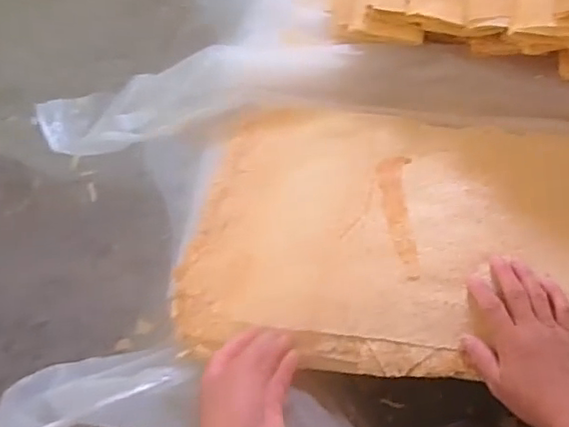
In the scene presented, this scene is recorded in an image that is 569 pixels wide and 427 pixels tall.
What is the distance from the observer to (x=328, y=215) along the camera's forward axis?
0.670 m

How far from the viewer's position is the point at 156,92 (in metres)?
0.798

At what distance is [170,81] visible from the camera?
0.785 metres

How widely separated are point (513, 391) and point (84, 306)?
92.6 cm

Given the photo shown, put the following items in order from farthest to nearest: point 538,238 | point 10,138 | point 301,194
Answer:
point 10,138
point 301,194
point 538,238

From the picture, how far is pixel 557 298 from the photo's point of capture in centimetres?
55.4

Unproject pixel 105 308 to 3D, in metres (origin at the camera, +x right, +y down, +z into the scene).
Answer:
(-0.310, 0.171, 1.239)

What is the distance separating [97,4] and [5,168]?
1.776 ft

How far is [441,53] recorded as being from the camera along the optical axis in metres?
0.683

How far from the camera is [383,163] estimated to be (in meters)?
0.681

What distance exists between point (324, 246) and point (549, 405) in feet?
0.926

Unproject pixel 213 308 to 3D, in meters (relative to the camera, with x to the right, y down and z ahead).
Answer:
(-0.063, 0.095, 0.650)

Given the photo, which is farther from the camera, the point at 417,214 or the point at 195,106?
the point at 195,106

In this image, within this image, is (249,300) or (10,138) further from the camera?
(10,138)

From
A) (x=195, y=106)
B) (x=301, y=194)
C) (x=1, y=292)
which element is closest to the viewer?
(x=301, y=194)

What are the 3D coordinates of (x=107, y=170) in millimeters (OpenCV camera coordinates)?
(-349, -97, 1369)

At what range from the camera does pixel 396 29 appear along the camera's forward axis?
67.8 cm

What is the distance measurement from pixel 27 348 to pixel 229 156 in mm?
703

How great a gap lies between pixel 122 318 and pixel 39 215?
11.80 inches

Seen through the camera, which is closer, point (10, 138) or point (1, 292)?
point (1, 292)

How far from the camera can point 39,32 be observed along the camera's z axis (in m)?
1.526

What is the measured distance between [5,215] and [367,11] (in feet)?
3.134

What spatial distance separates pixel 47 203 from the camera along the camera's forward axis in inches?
53.61
